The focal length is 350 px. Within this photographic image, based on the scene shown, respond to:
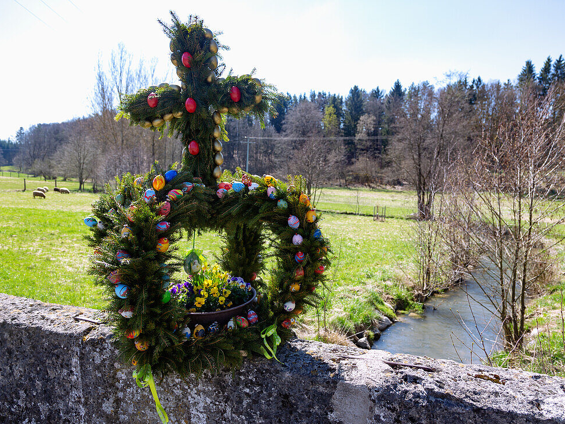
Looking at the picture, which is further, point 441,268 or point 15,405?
point 441,268

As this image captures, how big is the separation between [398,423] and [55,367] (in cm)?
220

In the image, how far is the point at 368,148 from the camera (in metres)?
52.6

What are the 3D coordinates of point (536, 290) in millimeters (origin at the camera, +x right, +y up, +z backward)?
(6655, -2059, -9189)

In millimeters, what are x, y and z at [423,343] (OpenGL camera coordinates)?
(2728, -2536, -6807)

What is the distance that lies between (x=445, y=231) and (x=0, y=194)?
1248 inches

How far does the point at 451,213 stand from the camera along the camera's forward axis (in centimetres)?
676

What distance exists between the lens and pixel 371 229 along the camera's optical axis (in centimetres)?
1847

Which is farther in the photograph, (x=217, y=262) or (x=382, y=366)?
(x=217, y=262)

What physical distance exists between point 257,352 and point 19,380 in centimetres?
177

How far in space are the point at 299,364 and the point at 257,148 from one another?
137ft

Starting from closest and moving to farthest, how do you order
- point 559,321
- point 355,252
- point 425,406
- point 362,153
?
point 425,406 < point 559,321 < point 355,252 < point 362,153

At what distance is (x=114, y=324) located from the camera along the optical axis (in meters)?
2.06

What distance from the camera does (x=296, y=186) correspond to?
2.41 m

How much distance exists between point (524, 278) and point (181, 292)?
5049 mm

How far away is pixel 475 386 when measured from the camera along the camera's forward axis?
1813 millimetres

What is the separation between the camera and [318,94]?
6772 cm

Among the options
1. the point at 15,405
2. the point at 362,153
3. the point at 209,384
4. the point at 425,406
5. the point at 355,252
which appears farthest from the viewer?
the point at 362,153

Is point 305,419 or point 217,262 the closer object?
point 305,419

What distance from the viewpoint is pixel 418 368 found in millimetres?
1997

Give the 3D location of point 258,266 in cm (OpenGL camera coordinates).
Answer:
(-20, -45, -289)

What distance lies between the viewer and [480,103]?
35.7 m

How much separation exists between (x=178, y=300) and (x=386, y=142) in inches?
2085
